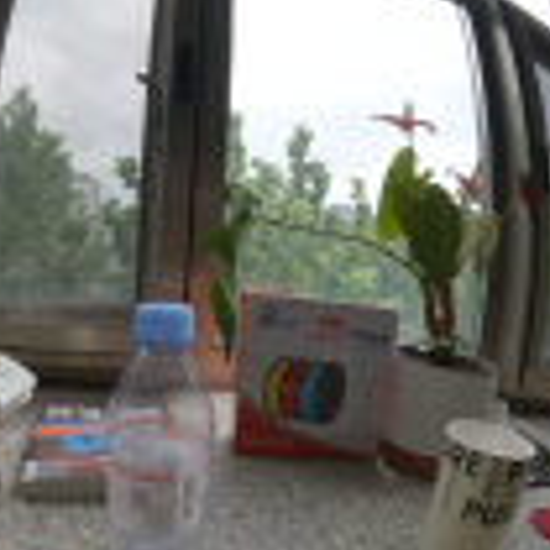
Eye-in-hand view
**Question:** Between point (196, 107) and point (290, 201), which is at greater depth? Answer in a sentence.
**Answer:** Point (290, 201) is further away.

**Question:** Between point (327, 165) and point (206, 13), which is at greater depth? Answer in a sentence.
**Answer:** Point (327, 165) is further away.

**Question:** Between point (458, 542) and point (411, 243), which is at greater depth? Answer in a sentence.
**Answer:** Point (411, 243) is further away.

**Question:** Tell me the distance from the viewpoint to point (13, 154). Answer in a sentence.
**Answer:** That's 77.5 centimetres.

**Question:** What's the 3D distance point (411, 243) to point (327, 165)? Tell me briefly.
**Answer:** Estimated: 41.0 centimetres.

